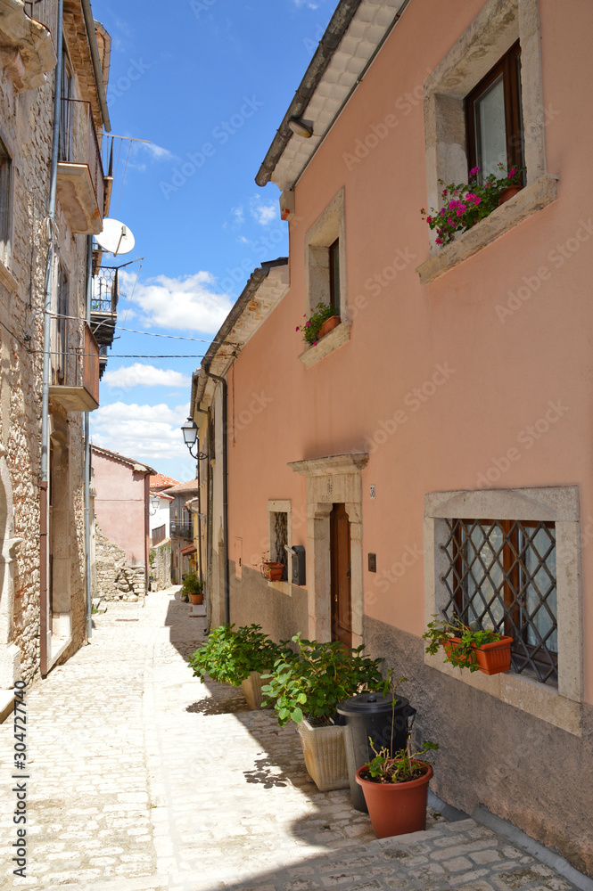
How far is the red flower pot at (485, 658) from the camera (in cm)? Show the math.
Edges: (443, 644), (512, 642)
True size: about 37.5 cm
Size in the image = sqrt((512 - 443)^2 + (644 - 642)^2) = 69 px
Focal length: about 640 px
Distance = focal length * true size / size in the image = 640 * 37.5 / 69 = 347.8 cm
